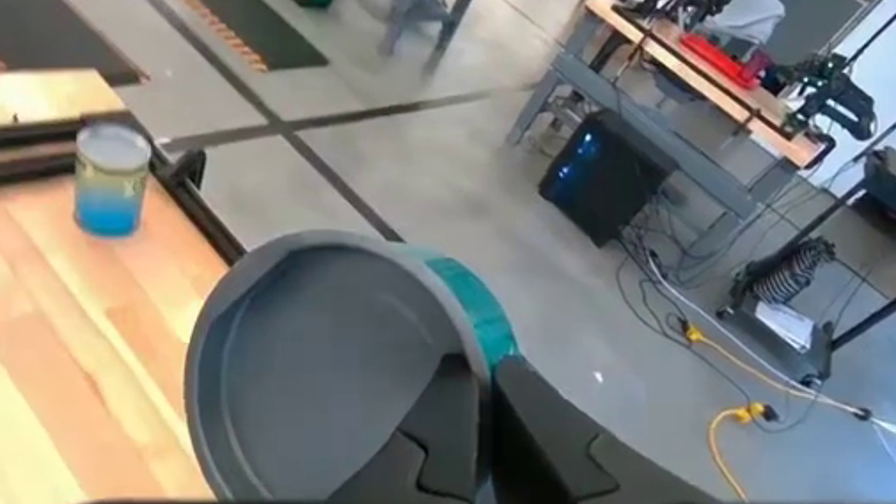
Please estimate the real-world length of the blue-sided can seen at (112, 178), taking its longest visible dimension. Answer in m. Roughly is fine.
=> I make the blue-sided can seen at (112, 178) about 0.12 m.
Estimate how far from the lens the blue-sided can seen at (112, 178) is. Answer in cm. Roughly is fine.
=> Around 57 cm.
